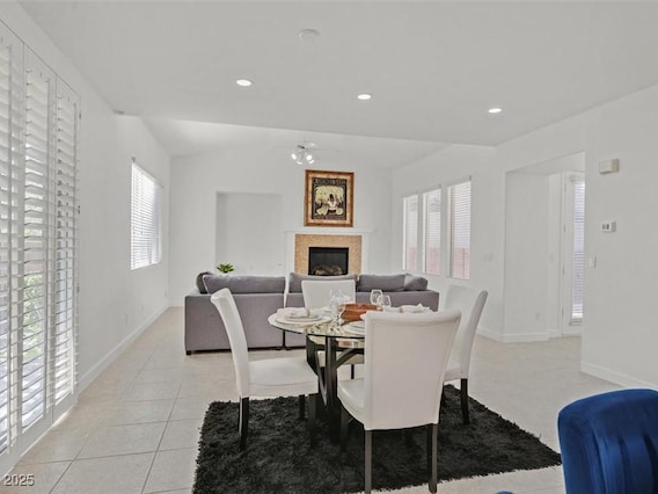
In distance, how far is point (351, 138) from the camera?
732 cm

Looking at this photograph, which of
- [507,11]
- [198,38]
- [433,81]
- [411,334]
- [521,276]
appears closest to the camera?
[411,334]

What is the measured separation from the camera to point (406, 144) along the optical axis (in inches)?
282

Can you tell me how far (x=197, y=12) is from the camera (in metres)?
2.43

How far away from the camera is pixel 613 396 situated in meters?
1.04

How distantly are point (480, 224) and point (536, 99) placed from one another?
2.33m

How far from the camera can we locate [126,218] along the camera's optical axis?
4776 millimetres

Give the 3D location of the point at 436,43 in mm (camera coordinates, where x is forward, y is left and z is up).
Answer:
(2717, -711, 1344)

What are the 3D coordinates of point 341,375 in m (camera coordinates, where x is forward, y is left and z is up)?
(3.85, -0.12, -1.19)

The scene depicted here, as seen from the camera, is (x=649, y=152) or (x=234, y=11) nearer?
(x=234, y=11)

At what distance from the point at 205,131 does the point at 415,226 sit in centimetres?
418

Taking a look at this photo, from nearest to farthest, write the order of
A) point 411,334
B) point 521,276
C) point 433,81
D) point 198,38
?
1. point 411,334
2. point 198,38
3. point 433,81
4. point 521,276

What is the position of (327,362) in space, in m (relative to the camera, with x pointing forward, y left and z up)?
(2.48, 0.01, -0.69)

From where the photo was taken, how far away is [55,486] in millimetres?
2121

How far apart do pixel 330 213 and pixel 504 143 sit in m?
4.08

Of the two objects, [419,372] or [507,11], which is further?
[507,11]

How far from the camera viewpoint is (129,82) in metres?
3.55

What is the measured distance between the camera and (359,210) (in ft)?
29.1

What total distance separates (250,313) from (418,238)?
13.3ft

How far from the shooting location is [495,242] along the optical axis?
5.44 metres

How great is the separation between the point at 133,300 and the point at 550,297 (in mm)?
5486

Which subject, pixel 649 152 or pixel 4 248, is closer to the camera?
pixel 4 248

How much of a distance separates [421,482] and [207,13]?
2853 mm
